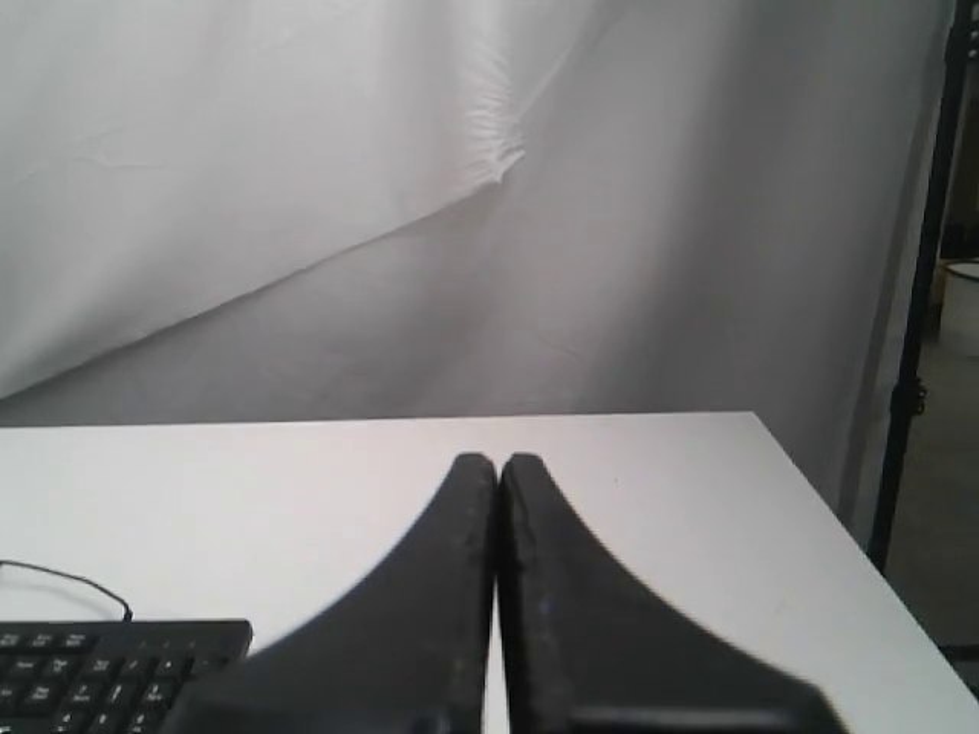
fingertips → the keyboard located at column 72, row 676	40.5 centimetres.
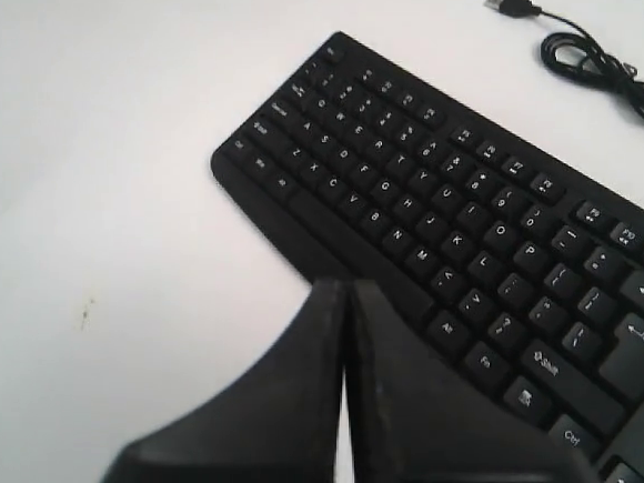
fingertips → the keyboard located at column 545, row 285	19.3 centimetres.
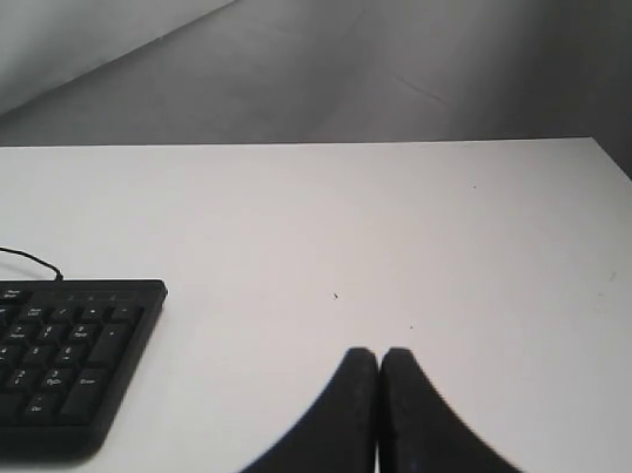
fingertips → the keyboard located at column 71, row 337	30.3 centimetres.
